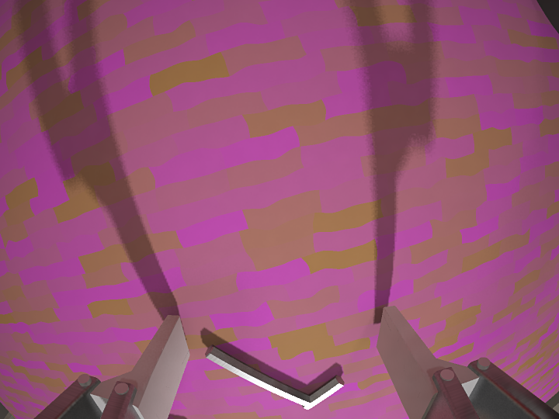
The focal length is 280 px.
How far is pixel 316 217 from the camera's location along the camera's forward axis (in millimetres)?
100

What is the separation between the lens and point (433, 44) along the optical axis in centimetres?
8.4

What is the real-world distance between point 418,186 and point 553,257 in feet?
0.431

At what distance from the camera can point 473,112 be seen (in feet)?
0.301

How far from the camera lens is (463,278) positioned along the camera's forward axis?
0.365ft

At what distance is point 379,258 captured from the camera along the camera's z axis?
10.5cm

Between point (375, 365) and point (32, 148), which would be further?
point (375, 365)

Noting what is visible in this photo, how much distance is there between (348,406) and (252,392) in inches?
2.32

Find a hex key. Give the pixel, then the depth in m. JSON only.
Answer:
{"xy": [272, 382], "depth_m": 0.115}

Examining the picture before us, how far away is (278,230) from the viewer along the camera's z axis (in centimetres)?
10.0

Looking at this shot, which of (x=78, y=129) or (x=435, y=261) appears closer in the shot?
(x=78, y=129)

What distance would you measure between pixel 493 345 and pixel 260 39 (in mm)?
215

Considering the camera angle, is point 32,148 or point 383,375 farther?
point 383,375

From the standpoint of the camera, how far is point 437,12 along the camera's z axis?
80mm

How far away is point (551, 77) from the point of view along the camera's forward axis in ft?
0.284

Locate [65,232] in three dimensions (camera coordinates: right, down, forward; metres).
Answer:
(-0.095, 0.010, 0.096)

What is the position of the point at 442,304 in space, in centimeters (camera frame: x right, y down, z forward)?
(8.0, 4.7, 11.4)
